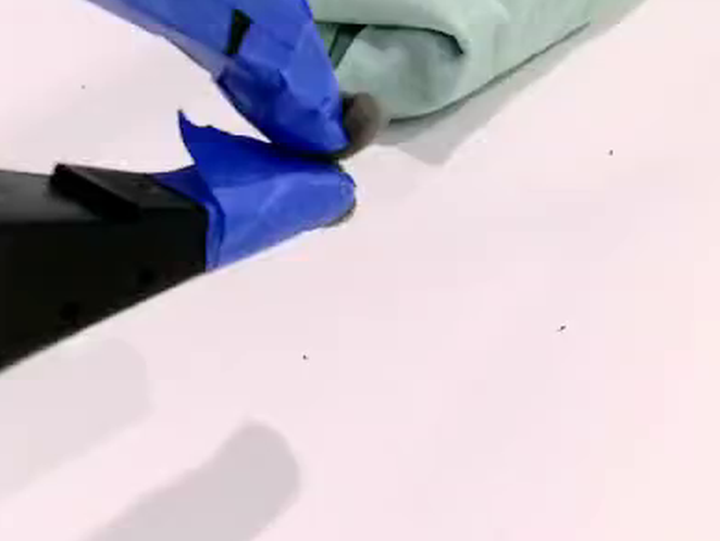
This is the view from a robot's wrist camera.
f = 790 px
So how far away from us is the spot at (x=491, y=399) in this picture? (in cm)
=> Around 15.9 centimetres.
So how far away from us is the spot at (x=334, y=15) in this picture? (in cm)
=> Around 21.1 centimetres.
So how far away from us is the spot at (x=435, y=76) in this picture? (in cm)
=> Around 20.5 centimetres.
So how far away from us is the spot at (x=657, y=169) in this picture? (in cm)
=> Around 21.7 centimetres.
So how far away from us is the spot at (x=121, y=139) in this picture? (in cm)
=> Around 22.9 centimetres.
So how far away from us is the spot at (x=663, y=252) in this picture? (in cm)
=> Around 19.0 centimetres.
